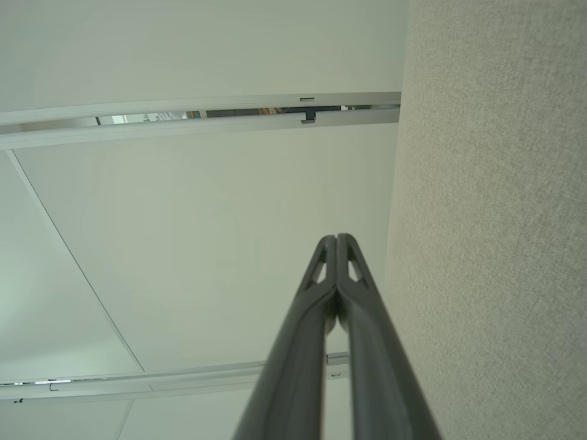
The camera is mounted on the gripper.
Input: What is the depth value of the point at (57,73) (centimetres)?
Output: 74.0 centimetres
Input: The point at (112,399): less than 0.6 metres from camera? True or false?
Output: false
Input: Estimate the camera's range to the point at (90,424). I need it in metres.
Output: 1.222 metres
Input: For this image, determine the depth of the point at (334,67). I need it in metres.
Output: 0.711 metres
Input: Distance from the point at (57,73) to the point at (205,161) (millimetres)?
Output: 378 millimetres
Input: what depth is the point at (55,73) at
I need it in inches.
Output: 29.2 inches
